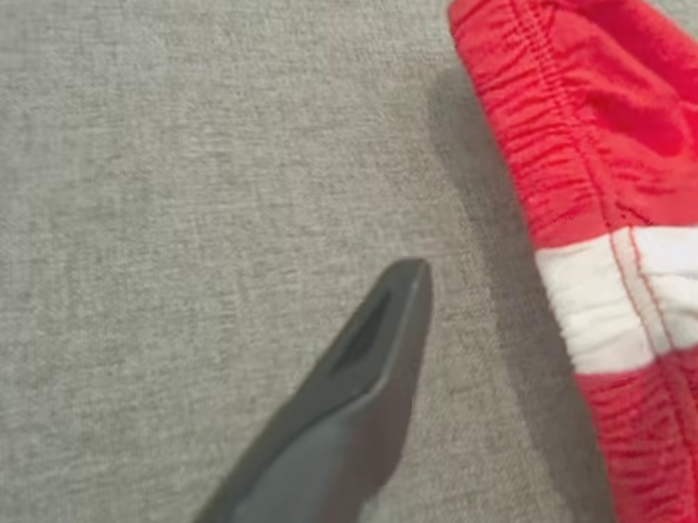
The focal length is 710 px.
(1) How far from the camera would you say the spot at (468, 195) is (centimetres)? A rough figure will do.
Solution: 16
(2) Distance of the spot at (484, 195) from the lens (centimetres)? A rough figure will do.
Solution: 16
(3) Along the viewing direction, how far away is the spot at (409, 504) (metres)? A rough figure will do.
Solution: 0.12
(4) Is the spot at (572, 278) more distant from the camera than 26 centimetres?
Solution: Nope
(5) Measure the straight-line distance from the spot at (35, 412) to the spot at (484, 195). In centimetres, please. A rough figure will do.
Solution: 9
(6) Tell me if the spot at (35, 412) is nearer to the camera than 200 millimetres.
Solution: Yep
